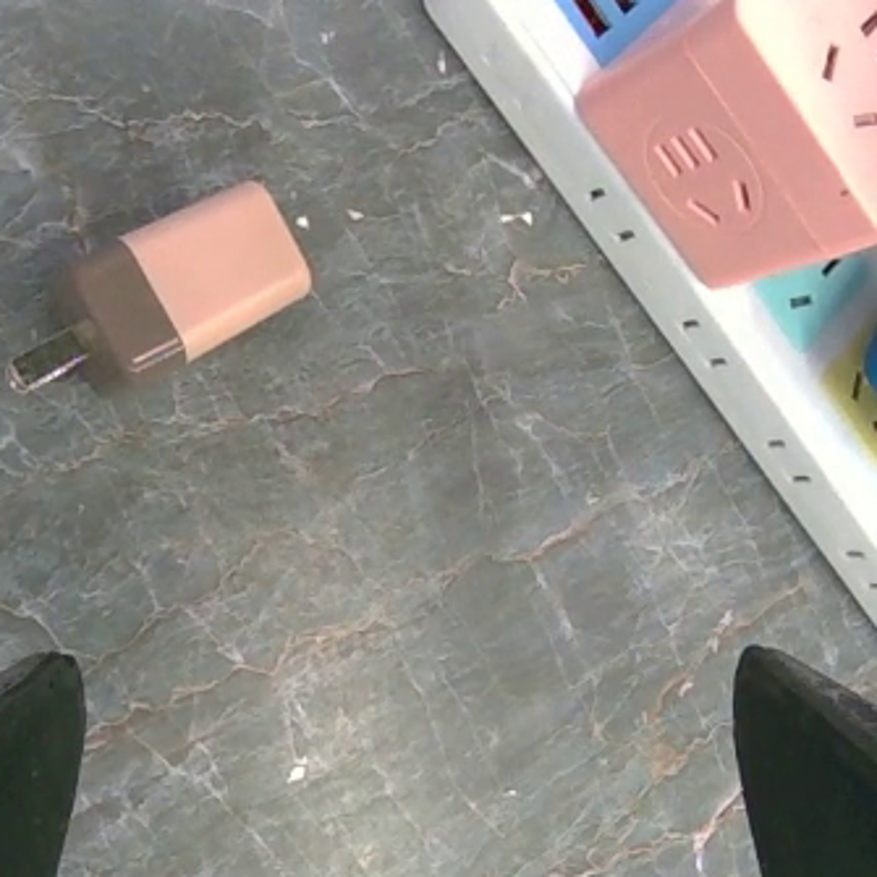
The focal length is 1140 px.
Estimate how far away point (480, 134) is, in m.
0.287
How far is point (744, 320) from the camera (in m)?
0.284
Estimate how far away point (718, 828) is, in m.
0.325
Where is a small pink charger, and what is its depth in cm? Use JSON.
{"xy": [797, 111], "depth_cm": 21.8}
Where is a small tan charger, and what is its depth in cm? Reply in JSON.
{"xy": [202, 270], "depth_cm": 22.0}
